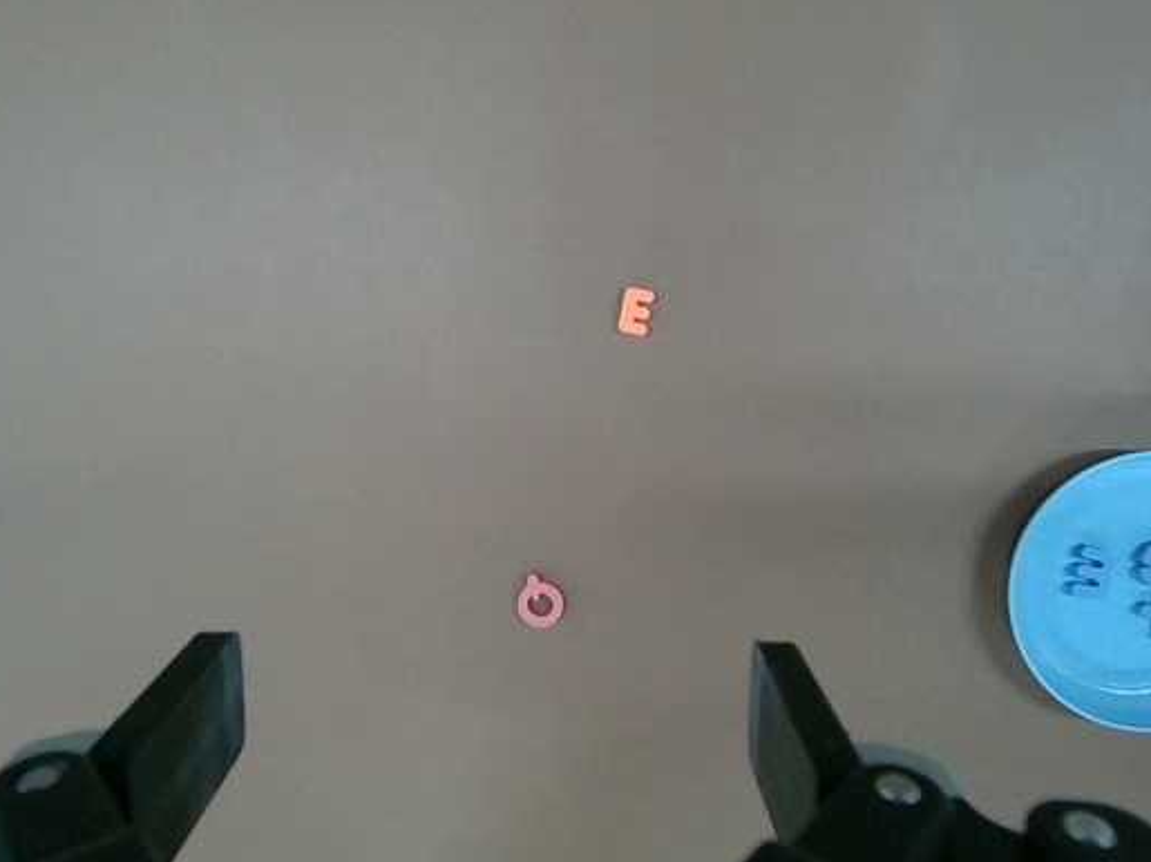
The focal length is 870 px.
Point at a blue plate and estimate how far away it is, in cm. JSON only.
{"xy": [1134, 590], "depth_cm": 60.9}
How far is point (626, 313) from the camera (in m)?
0.607
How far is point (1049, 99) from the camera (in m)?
0.595
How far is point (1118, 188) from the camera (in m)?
0.598
